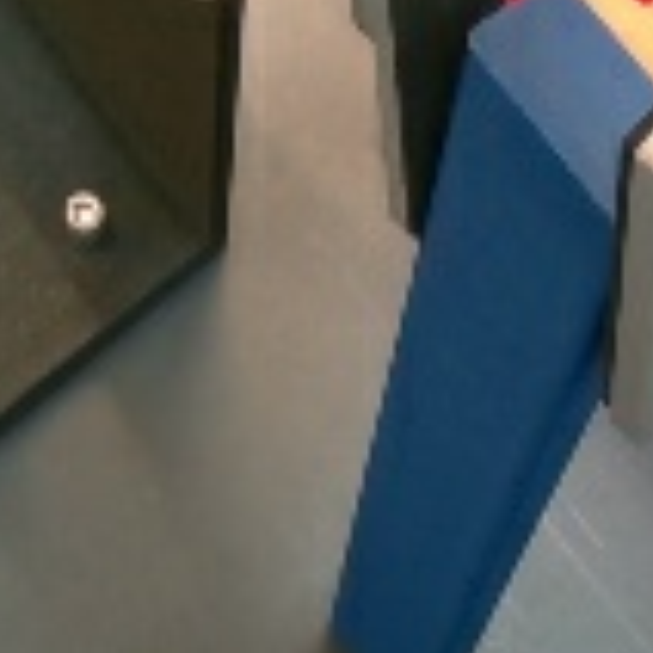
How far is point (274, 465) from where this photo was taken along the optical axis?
0.876 ft

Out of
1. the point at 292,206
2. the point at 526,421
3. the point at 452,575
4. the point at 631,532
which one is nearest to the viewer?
the point at 526,421

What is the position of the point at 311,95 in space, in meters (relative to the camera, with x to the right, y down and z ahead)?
(-0.004, -0.056, 0.326)

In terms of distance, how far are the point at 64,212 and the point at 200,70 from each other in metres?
0.058

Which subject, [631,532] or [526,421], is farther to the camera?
[631,532]

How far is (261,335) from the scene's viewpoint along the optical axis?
0.284m

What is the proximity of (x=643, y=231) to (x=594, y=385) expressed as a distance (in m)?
0.036

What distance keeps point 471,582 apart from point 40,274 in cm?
14.4

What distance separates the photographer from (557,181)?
0.132m

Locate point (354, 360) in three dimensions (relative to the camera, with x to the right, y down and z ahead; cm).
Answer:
(0.9, 0.8, 28.5)

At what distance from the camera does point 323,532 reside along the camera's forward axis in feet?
0.854

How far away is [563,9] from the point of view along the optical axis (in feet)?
0.455

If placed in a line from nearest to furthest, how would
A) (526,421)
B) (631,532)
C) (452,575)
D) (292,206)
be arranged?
(526,421) → (452,575) → (631,532) → (292,206)

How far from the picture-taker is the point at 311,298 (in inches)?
11.51

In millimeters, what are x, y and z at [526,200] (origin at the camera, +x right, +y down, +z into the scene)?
(29, -14, 139)

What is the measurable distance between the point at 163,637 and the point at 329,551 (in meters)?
0.046

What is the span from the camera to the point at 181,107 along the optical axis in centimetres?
26.6

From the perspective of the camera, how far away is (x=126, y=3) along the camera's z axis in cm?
26.5

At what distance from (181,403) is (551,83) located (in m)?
0.160

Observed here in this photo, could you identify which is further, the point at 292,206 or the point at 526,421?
the point at 292,206

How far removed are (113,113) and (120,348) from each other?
54 mm

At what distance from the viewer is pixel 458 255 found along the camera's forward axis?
0.154m
